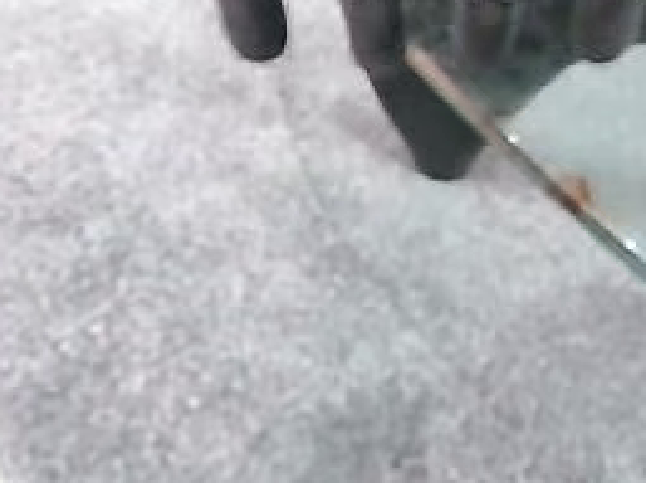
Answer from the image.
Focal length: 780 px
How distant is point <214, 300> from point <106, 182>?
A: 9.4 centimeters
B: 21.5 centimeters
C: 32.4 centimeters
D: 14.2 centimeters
D: 14.2 centimeters
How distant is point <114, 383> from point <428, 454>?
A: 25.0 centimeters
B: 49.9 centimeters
A: 25.0 centimeters
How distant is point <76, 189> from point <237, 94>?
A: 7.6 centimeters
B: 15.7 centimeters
B: 15.7 centimeters
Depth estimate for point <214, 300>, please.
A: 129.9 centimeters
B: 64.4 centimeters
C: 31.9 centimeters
B: 64.4 centimeters
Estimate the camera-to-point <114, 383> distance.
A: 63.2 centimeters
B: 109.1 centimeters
A: 63.2 centimeters
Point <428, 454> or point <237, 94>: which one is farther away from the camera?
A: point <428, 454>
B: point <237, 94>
B: point <237, 94>
